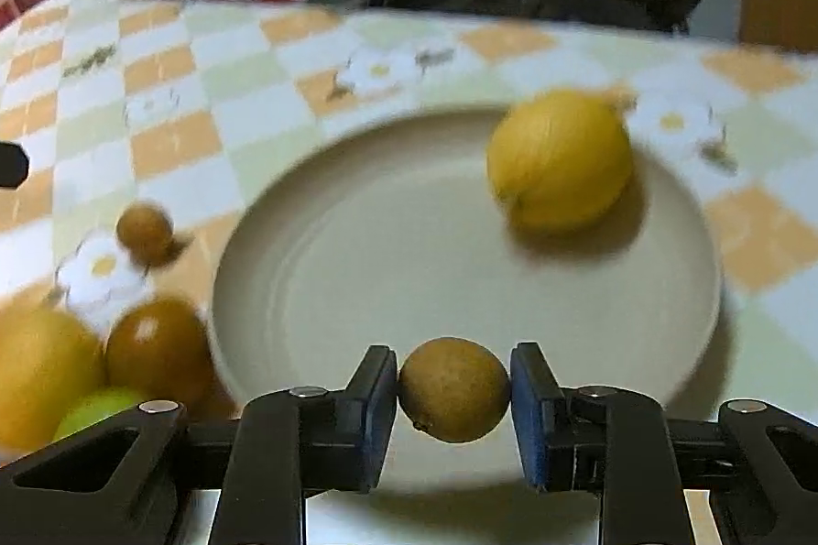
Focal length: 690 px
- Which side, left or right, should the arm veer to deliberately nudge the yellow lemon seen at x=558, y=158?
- Right.
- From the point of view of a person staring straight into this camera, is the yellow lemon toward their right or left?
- Left.
